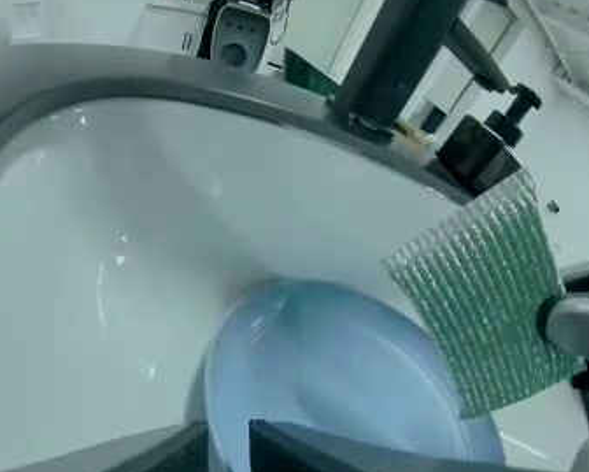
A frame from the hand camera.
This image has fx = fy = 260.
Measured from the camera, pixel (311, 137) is 18.5 centimetres away.
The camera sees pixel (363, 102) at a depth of 20.8 centimetres.
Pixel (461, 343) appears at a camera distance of 13.7 centimetres.
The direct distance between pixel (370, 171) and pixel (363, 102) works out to 5.3 centimetres.
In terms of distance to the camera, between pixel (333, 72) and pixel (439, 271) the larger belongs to pixel (333, 72).
